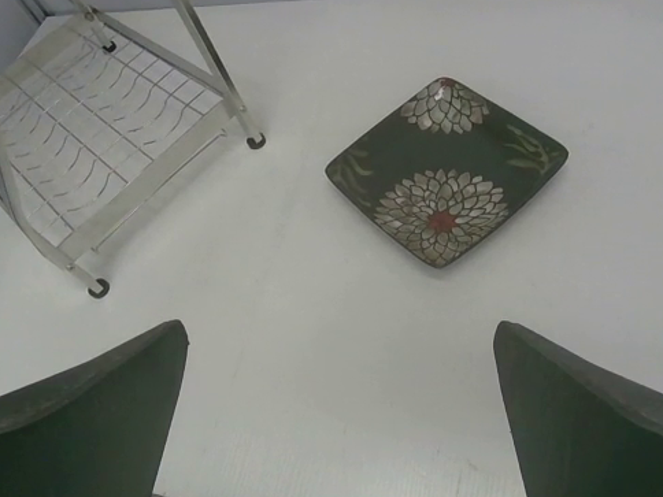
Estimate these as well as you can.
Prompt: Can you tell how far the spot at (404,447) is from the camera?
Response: ~448 mm.

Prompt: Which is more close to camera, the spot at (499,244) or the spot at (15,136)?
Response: The spot at (499,244).

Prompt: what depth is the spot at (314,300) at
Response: ~544 mm.

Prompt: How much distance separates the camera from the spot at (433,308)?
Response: ~508 mm.

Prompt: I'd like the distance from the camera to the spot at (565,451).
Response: ~100 mm.

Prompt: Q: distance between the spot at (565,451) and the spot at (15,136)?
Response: ~857 mm.

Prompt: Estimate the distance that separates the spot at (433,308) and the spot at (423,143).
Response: ~203 mm.

